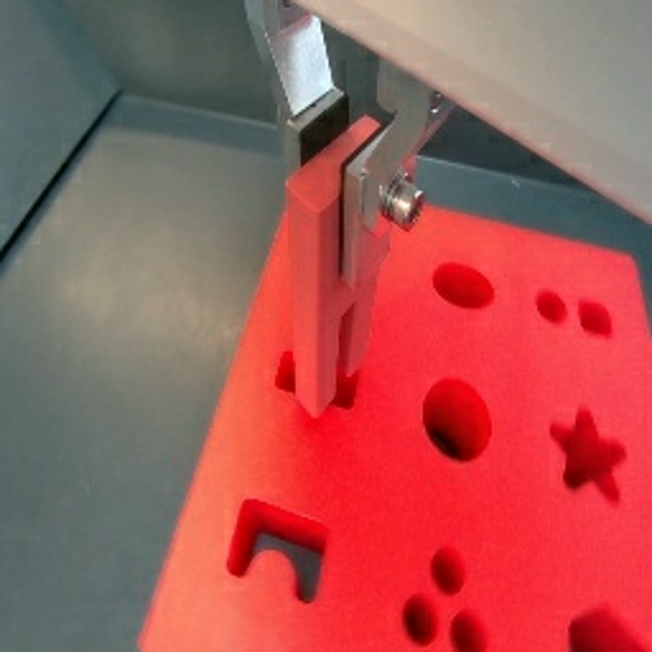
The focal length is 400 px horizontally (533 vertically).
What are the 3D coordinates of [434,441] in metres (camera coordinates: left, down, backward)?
(-0.071, 0.054, -0.244)

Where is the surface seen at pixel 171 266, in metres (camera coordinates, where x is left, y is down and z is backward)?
(0.118, -0.036, -0.318)

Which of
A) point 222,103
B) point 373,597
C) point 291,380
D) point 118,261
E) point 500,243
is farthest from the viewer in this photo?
point 222,103

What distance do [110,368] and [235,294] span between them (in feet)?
0.314

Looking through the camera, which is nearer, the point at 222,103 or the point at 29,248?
the point at 29,248

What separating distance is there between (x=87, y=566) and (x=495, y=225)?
0.297 metres

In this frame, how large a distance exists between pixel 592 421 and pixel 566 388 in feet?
0.055

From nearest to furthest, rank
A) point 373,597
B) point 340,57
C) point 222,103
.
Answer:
point 373,597 < point 340,57 < point 222,103

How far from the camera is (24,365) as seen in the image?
277 mm

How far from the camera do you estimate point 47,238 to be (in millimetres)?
329

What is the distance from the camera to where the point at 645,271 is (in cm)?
31.7

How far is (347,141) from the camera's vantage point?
130mm

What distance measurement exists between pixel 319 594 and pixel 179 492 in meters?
0.110

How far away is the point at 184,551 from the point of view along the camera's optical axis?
0.587 feet

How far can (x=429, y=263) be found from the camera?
0.252 metres

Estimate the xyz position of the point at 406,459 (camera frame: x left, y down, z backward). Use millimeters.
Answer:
(-43, 50, -197)

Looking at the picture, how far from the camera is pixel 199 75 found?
38.5cm

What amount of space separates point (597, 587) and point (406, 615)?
84 mm

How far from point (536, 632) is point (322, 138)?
0.566 ft

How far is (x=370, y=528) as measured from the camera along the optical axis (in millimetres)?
183

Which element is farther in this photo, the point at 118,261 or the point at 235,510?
the point at 118,261

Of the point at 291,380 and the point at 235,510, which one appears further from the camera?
the point at 291,380

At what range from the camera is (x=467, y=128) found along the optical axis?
0.355 meters
